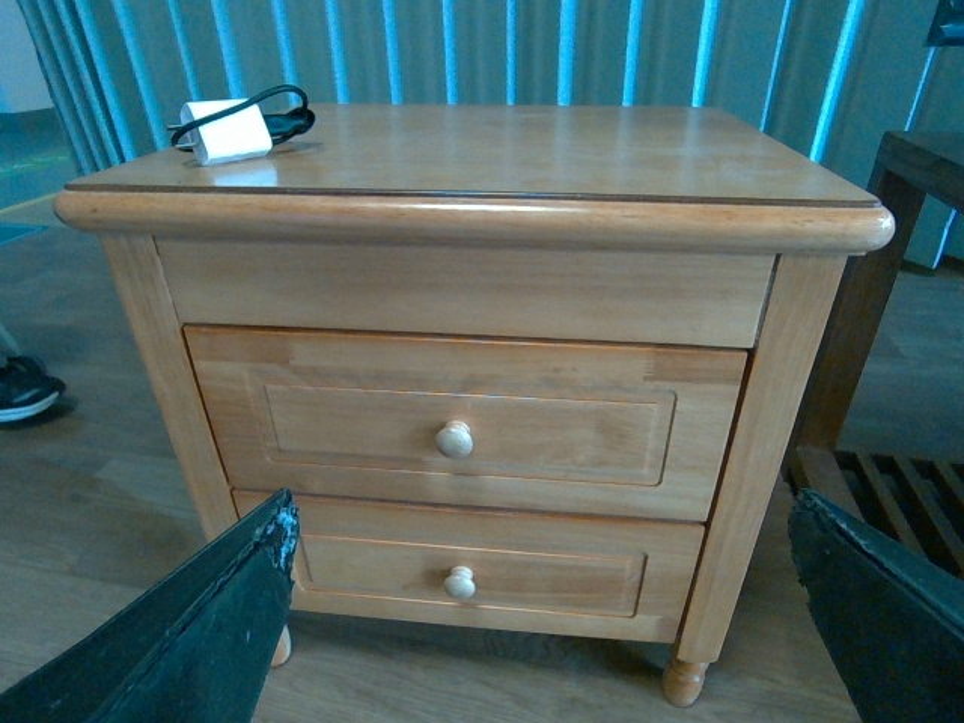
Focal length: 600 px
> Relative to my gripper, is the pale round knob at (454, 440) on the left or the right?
I'm going with left.
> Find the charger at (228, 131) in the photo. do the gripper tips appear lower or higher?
The gripper tips are lower in the photo.
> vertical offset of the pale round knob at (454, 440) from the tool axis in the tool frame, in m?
It's 0.174 m down in the gripper's frame.
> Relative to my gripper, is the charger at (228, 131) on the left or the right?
I'm going with left.
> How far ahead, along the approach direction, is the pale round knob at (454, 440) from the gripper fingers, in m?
0.250 m in the pointing direction.
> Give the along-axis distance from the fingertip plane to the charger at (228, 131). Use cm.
Approximately 33.7 cm.
